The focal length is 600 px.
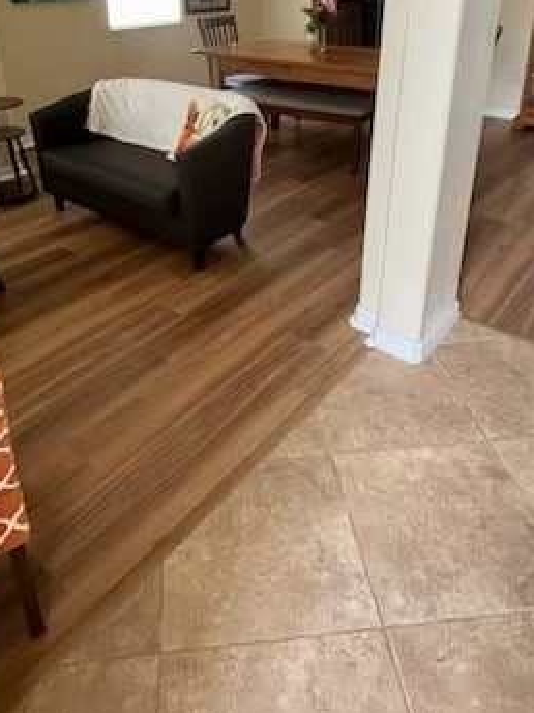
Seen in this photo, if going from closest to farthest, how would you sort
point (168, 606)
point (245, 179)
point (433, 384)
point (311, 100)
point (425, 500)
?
1. point (168, 606)
2. point (425, 500)
3. point (433, 384)
4. point (245, 179)
5. point (311, 100)

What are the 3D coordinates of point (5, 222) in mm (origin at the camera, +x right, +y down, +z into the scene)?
(-1595, -822, 3460)

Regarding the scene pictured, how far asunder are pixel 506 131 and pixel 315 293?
3377 millimetres

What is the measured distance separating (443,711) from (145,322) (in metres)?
1.72

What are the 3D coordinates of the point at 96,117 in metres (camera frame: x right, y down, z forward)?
(-1.05, -1.48, 3.42)

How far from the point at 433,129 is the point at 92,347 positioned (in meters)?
1.54

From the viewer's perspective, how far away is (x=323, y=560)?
169 cm

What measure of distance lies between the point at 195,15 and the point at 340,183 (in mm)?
3031

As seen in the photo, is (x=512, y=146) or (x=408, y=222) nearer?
(x=408, y=222)

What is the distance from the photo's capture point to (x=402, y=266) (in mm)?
2241

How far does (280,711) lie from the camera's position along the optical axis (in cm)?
140

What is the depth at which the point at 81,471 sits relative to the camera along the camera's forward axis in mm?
1910

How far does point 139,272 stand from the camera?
9.66ft

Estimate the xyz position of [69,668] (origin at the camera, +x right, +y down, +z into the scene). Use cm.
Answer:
(-45, 68, 145)

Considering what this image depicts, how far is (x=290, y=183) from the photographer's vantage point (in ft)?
13.1

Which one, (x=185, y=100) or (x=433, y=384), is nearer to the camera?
(x=433, y=384)

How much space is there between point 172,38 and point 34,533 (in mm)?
5217

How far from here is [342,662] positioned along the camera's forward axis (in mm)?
1487

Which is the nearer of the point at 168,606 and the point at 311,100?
the point at 168,606

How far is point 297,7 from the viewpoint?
6.15 metres

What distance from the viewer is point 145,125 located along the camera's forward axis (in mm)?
3282

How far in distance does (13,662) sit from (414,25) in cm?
206

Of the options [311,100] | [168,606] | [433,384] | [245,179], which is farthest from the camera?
[311,100]
